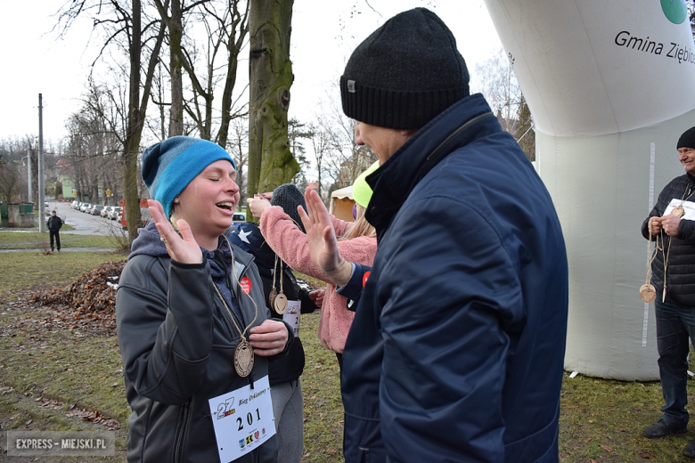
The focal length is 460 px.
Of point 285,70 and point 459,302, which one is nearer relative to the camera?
point 459,302

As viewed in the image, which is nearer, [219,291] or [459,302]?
[459,302]

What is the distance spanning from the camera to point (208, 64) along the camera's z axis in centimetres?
1579

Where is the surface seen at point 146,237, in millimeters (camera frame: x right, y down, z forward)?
(-820, 24, 1888)

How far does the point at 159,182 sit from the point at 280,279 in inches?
47.0

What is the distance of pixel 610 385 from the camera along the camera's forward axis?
4641mm

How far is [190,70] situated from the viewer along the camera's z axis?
499 inches

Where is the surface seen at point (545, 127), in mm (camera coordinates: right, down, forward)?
(2116, -1108, 4938)

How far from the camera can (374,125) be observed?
1345 mm

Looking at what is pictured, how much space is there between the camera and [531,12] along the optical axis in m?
4.06

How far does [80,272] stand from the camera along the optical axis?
41.0ft

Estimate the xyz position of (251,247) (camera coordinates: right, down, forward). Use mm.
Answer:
(-631, 103, 3047)

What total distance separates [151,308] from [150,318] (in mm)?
36

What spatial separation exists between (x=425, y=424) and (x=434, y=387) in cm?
8

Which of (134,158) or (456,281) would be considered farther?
(134,158)

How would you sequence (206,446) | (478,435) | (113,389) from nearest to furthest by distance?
(478,435) → (206,446) → (113,389)

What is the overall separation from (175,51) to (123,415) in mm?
9631

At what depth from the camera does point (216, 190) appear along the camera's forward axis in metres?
2.04

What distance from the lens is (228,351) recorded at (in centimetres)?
185

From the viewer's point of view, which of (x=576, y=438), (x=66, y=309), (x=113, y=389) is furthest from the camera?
(x=66, y=309)

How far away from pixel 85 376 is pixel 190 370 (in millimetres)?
4429

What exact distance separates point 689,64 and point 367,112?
14.8ft

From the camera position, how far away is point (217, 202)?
6.71 ft
